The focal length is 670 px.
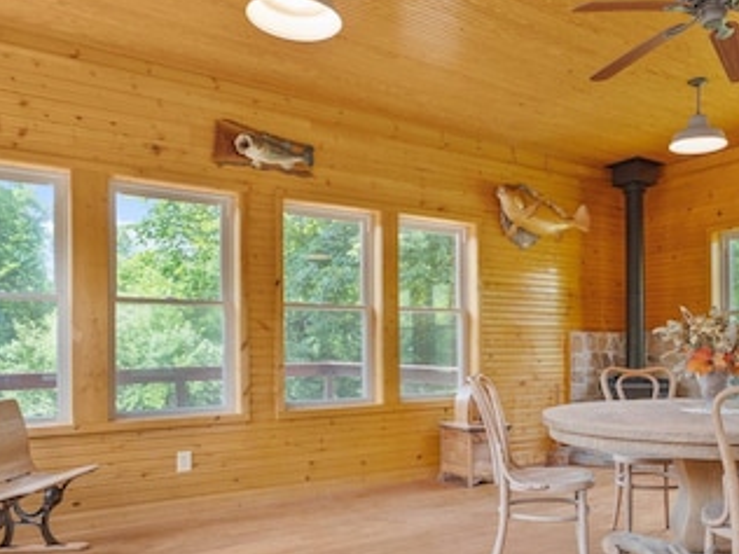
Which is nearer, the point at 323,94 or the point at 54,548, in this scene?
the point at 54,548

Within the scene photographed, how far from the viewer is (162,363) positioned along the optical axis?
4.58 meters

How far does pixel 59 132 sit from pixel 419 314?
8.85ft

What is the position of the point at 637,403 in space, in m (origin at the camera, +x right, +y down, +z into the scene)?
(1.33, 0.62, 3.12)

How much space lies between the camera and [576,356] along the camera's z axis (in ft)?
20.1

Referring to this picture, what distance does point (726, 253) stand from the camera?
5745 mm

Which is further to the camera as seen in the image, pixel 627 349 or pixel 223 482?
pixel 627 349

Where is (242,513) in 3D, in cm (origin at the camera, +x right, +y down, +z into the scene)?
(-81, 156, 447)

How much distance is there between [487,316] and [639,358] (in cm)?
158

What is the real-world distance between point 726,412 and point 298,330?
316 cm

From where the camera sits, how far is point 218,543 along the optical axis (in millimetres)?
3788

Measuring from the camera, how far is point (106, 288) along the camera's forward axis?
173 inches

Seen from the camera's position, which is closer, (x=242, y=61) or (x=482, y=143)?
(x=242, y=61)

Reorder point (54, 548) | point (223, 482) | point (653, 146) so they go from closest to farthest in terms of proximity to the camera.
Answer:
point (54, 548) < point (223, 482) < point (653, 146)

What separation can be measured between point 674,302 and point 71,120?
5029 mm

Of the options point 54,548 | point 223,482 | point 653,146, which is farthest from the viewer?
point 653,146

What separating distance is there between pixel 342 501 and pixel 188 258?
6.36 feet

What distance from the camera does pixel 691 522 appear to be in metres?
2.72

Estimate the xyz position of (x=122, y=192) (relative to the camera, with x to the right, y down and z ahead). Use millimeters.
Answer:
(-1487, -493, 4616)

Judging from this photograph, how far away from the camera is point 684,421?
91.2 inches

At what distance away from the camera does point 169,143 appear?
4690mm

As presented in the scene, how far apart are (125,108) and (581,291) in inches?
160

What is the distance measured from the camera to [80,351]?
14.1 ft
